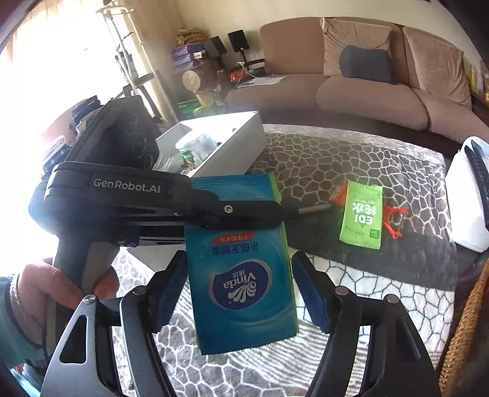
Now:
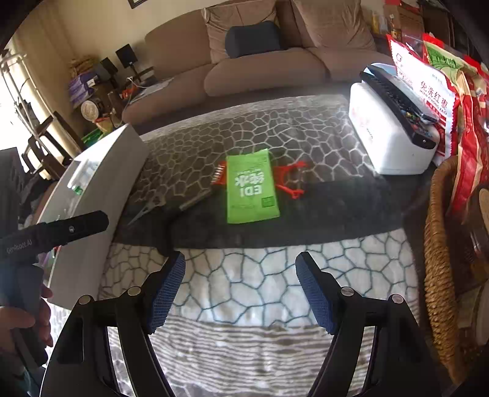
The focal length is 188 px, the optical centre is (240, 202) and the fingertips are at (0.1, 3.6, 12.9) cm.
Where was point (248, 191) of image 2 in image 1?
[361, 218]
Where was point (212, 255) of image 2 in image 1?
[318, 262]
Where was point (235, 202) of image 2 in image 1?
[349, 225]
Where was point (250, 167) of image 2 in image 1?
[366, 198]
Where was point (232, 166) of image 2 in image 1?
[351, 192]
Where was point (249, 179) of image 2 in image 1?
[364, 208]
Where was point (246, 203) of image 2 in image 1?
[357, 228]
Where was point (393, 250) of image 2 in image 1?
[442, 306]
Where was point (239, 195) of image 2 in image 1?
[353, 219]
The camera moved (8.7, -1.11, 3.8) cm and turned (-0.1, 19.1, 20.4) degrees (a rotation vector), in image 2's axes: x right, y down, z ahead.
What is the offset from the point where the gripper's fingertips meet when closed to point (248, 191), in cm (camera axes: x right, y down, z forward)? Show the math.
Same point in image 1: (361, 218)
Lens distortion: too large to triangulate
Depth ~ 26.9 cm
Right of the camera = (x - centre x) * depth / focal length = (248 - 240) * 26.9 / 188 = 1.1 cm
Down from the camera = (y - centre y) * depth / focal length = (191 - 202) * 26.9 / 188 = -1.6 cm
Offset = (right, down, depth) - fingertips = (1.1, -1.6, 26.9) - (0.1, 3.6, 12.9) = (1.0, -5.2, 14.0) cm
Is that point where the fingertips would close? no
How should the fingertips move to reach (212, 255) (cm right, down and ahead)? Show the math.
Same point in image 1: (318, 262)
Lens distortion: too large to triangulate
Depth ~ 23.4 cm
Right of the camera ~ -3.6 cm
Down from the camera ~ 6.7 cm
Offset = (right, down, depth) - fingertips = (-3.6, 6.7, 23.4) - (0.1, 3.6, 12.9) = (-3.7, 3.1, 10.5) cm
Is that point where the fingertips would close? no
